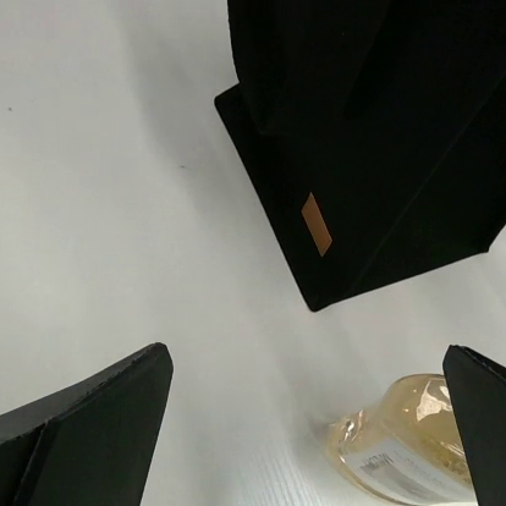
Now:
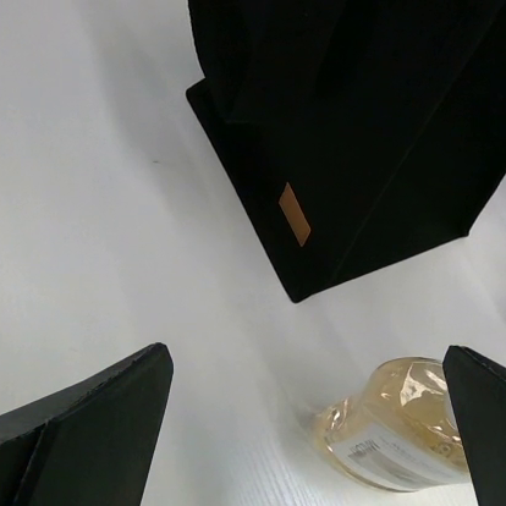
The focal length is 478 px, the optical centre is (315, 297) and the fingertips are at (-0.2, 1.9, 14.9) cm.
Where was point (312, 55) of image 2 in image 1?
[344, 71]
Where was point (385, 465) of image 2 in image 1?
[398, 479]
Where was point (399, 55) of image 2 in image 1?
[431, 75]
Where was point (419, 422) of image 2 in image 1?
[434, 439]
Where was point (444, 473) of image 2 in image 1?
[455, 490]
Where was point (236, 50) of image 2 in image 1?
[269, 64]
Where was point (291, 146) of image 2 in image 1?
[317, 158]
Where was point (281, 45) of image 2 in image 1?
[315, 61]
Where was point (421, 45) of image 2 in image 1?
[454, 67]
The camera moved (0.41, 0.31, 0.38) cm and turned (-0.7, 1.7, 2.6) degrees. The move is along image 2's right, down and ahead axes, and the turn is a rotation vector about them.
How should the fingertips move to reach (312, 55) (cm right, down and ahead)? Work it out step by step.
Same point in image 1: (344, 71)
Lens distortion: small
Corrected for the turn = (344, 71) rotated by (0.7, -1.7, -2.6) degrees = (319, 63)
Parallax in y = 63 - 55 = 8 px, too small to triangulate
Depth by eye: about 27.0 cm
Right of the camera = (x - centre x) * depth / focal length = (312 - 315) * 27.0 / 478 = -0.2 cm
Down from the camera = (y - centre y) * depth / focal length = (55 - 297) * 27.0 / 478 = -13.7 cm
Offset = (right, down, depth) - fingertips = (-0.2, -13.7, 27.0) - (-0.2, 1.9, 14.9) = (0.0, -15.6, 12.1) cm
Is that point where the fingertips would close? no
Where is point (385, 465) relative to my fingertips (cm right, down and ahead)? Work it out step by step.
Same point in image 1: (398, 479)
Lens distortion: small
Corrected for the turn = (398, 479) rotated by (0.7, -1.7, -2.6) degrees = (391, 468)
Parallax in x = 391 - 385 = 6 px, too small to triangulate
Depth by eye: about 29.6 cm
Right of the camera = (x - centre x) * depth / focal length = (385 - 315) * 29.6 / 478 = 4.3 cm
Down from the camera = (y - centre y) * depth / focal length = (465 - 297) * 29.6 / 478 = 10.4 cm
Offset = (right, down, depth) - fingertips = (4.3, 10.4, 29.6) - (-0.2, 1.9, 14.9) = (4.5, 8.5, 14.7) cm
Is that point where the fingertips would close? no
